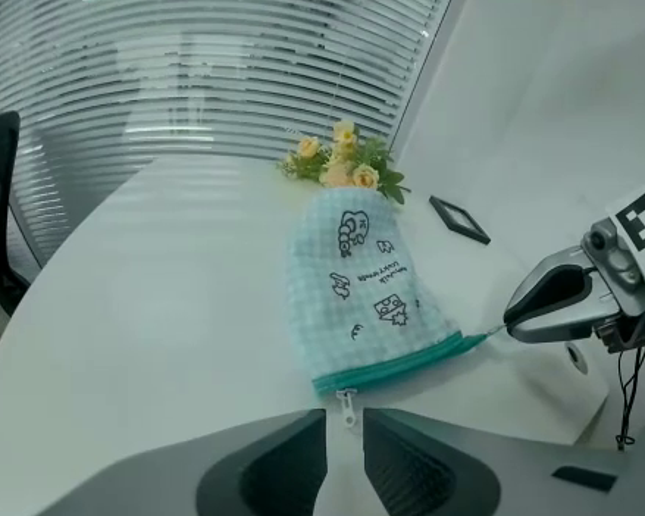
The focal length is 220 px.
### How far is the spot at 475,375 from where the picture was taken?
About 15.5 cm

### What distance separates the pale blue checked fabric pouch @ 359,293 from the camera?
About 18.6 cm

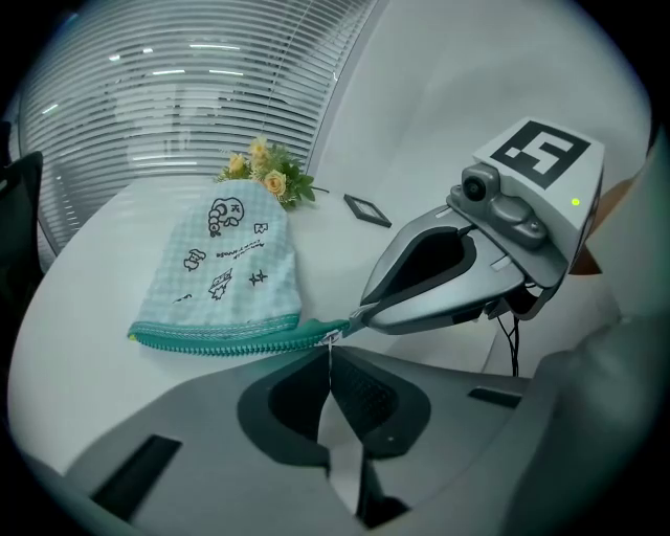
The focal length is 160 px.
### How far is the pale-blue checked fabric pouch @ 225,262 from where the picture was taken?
About 13.8 cm

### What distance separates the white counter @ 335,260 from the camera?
About 23.9 cm

